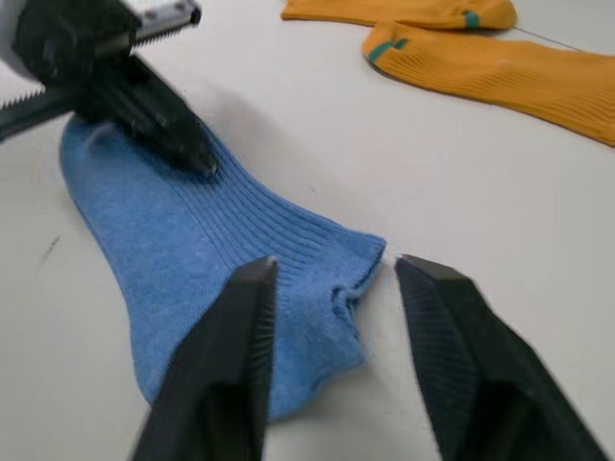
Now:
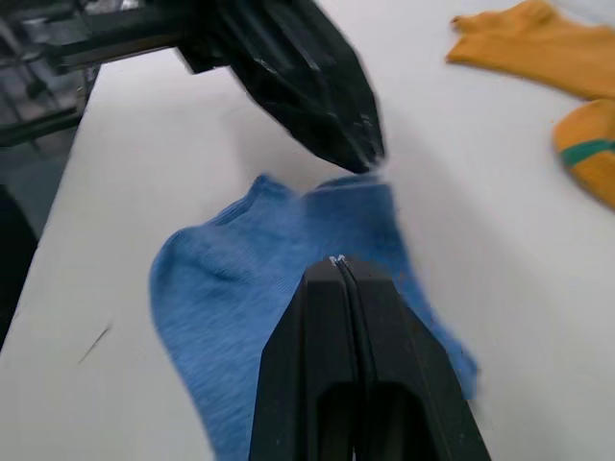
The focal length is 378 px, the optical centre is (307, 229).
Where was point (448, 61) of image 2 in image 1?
[283, 19]
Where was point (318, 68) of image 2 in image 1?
moved
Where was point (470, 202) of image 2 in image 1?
[315, 95]
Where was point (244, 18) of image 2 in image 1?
moved
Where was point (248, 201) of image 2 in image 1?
hidden
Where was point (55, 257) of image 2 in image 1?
out of view
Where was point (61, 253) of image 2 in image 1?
out of view
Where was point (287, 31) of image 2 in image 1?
moved
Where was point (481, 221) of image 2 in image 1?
[325, 104]
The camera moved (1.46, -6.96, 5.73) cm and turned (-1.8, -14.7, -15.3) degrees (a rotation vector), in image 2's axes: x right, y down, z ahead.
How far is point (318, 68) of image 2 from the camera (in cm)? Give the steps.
In image 1: it moved, so can't triangulate
Depth ≈ 10.2 cm
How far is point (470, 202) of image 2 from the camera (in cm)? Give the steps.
In image 1: (315, 95)
Lens distortion: small
Corrected for the turn = (315, 95) rotated by (1.8, 14.7, 15.3) degrees = (454, 95)
Shift in y = 95 - 202 = -107 px
Pixels from centre = 95 - 229 = -134 px
Depth = (focal length · move down - pixels from centre · move ahead) / shift = (378 · (-6.96) - (-134) · 5.73) / (-107) = (-2630.88 - (-767.82)) / (-107) = -1863.06 / (-107) = 17.4 cm
